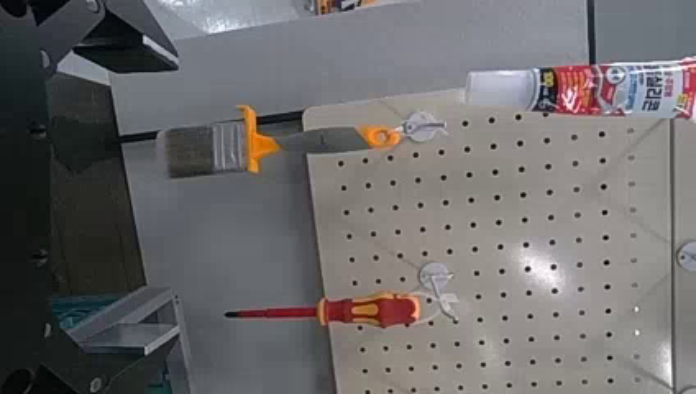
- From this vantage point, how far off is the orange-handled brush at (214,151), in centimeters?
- 34.1 cm
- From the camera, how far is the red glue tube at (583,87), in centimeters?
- 28.5 cm
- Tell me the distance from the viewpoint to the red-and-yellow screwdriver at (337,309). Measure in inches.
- 13.8 in
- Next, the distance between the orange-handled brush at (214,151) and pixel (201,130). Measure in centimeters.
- 2.6 cm
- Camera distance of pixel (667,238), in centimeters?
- 39.3 cm
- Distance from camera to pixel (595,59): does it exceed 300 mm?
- yes
